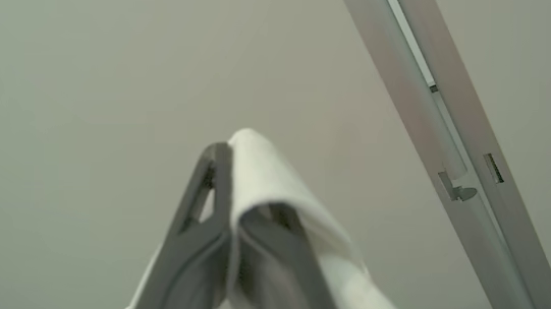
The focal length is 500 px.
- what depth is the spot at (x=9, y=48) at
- Approximately 67 centimetres.
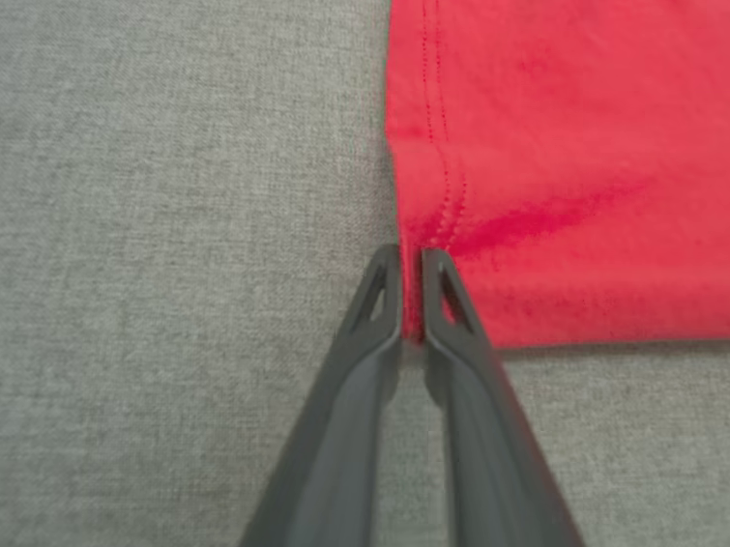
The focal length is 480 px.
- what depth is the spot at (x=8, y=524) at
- Approximately 9 centimetres.
